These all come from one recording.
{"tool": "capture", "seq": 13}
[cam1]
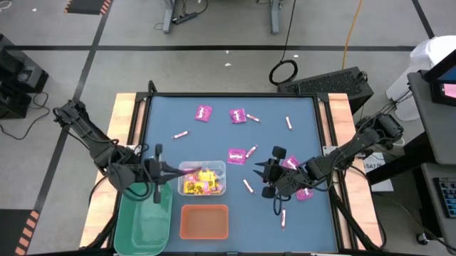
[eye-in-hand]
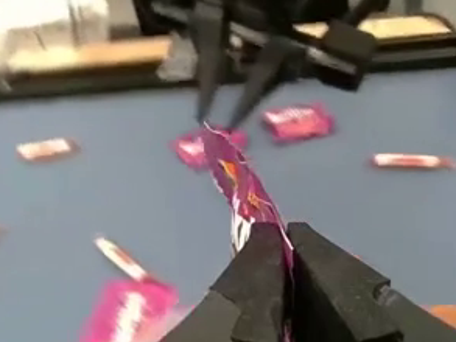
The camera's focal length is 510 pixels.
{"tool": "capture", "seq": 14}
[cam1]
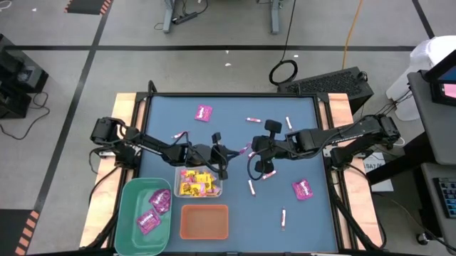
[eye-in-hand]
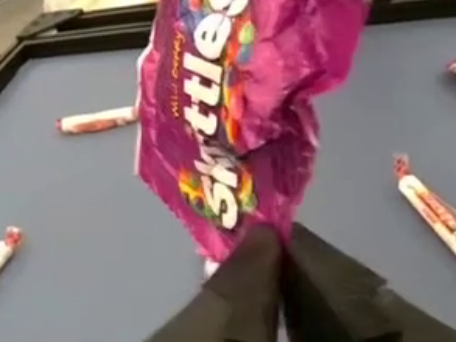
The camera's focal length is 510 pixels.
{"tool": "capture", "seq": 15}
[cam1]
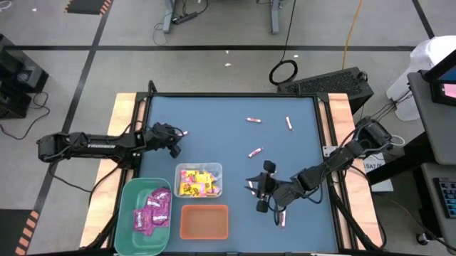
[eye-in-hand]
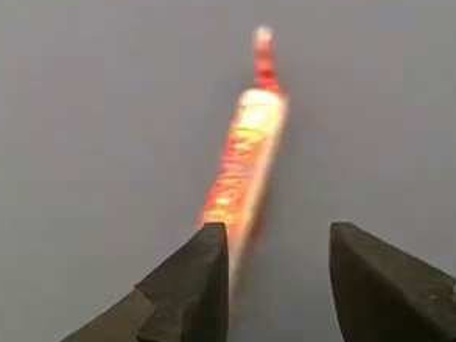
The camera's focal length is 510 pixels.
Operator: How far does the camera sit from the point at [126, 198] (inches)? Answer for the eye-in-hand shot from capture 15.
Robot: approx. 5 inches
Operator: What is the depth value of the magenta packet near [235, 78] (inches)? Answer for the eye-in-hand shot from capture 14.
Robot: approx. 4 inches
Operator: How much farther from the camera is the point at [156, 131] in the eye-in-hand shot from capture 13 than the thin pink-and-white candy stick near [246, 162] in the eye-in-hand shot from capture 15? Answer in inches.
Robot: 21 inches
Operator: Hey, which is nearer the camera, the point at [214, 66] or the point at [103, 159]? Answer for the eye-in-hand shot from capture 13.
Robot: the point at [214, 66]
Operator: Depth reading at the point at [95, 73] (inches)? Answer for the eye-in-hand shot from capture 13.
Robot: approx. 31 inches
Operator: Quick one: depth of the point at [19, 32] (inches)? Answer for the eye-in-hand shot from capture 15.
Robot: approx. 6 inches
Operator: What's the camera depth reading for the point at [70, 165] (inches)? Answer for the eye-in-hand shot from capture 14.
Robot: approx. 16 inches
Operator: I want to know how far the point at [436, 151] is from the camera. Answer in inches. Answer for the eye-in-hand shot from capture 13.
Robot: approx. 22 inches
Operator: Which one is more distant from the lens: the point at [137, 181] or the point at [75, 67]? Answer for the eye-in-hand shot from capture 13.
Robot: the point at [75, 67]
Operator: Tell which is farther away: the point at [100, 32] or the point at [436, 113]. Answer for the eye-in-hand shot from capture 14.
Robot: the point at [100, 32]
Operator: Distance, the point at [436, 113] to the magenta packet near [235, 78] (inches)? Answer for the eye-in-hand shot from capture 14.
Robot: approx. 12 inches
